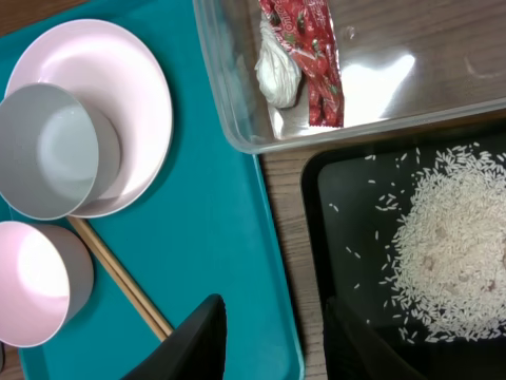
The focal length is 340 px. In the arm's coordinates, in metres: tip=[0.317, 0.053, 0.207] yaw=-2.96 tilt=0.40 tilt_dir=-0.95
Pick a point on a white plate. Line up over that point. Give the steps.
White plate: at (88, 57)
Where the gripper would land: (317, 213)
Offset right in the picture: about -0.227 m
Offset up in the picture: about 0.147 m
Picture right, in the arm's axes = (cos(yaw), sin(yaw)) = (cos(-2.96), sin(-2.96)) = (-0.984, -0.181)
Picture up, in the arm's axes = (-sin(yaw), cos(yaw)) = (0.181, -0.984)
Move = offset right * picture right + offset up * picture up = -0.227 * (-0.984, -0.181) + 0.147 * (0.181, -0.984) = (0.250, -0.104) m
Target = tip + move = (0.317, 0.053) + (0.250, -0.104) = (0.567, -0.051) m
Length of the move = sqrt(0.250^2 + (-0.104)^2) = 0.271 m
Already lined up (within 0.02 m)? 0.271 >= 0.02, so no
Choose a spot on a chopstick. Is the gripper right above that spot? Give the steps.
Chopstick: at (148, 311)
Where the gripper would land: (317, 213)
Offset right in the picture: about -0.165 m
Offset up in the picture: about -0.104 m
Picture right, in the arm's axes = (cos(yaw), sin(yaw)) = (cos(-2.96), sin(-2.96)) = (-0.984, -0.181)
Picture up, in the arm's axes = (-sin(yaw), cos(yaw)) = (0.181, -0.984)
Move = offset right * picture right + offset up * picture up = -0.165 * (-0.984, -0.181) + (-0.104) * (0.181, -0.984) = (0.144, 0.132) m
Target = tip + move = (0.317, 0.053) + (0.144, 0.132) = (0.461, 0.185) m
Length of the move = sqrt(0.144^2 + 0.132^2) = 0.195 m
Lined up (within 0.02 m)? 0.195 >= 0.02, so no
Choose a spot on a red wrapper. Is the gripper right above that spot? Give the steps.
Red wrapper: at (300, 21)
Where the gripper would land: (317, 213)
Offset right in the picture: about -0.014 m
Offset up in the picture: about 0.153 m
Picture right, in the arm's axes = (cos(yaw), sin(yaw)) = (cos(-2.96), sin(-2.96)) = (-0.984, -0.181)
Picture up, in the arm's axes = (-sin(yaw), cos(yaw)) = (0.181, -0.984)
Move = offset right * picture right + offset up * picture up = -0.014 * (-0.984, -0.181) + 0.153 * (0.181, -0.984) = (0.041, -0.148) m
Target = tip + move = (0.317, 0.053) + (0.041, -0.148) = (0.358, -0.095) m
Length of the move = sqrt(0.041^2 + (-0.148)^2) = 0.154 m
Lined up (within 0.02 m)? 0.154 >= 0.02, so no
